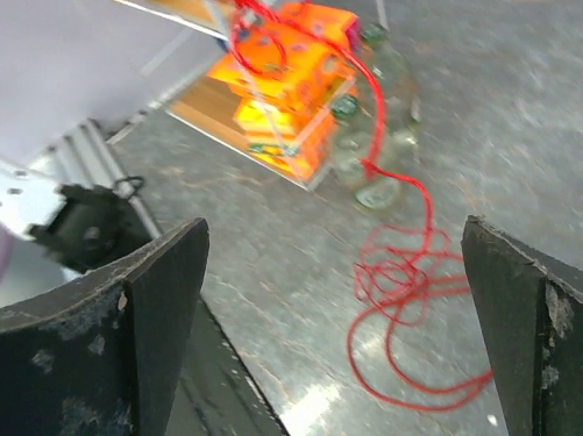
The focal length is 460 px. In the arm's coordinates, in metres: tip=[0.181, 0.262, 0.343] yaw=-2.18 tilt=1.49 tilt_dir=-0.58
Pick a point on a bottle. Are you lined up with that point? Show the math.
Bottle: pixel (386, 63)
Going straight down, the gripper lands at: (427, 390)
Offset right in the picture ~ 0.005 m (as if seen from straight overhead; perspective puts the point's pixel left of the landing spot)
Offset up in the picture ~ 0.285 m
Picture right, in the arm's axes = (cos(yaw), sin(yaw)) = (cos(-2.18), sin(-2.18)) = (-0.572, -0.820)
Picture up, in the arm's axes = (-sin(yaw), cos(yaw)) = (0.820, -0.572)
Move = offset right * picture right + offset up * picture up = 0.005 * (-0.572, -0.820) + 0.285 * (0.820, -0.572) = (0.231, -0.167) m
New position = tip + move = (0.181, 0.262) + (0.231, -0.167) = (0.412, 0.095) m
Length of the move = sqrt(0.231**2 + (-0.167)**2) = 0.285 m
Lined up (within 0.02 m)? 0.285 >= 0.02, so no
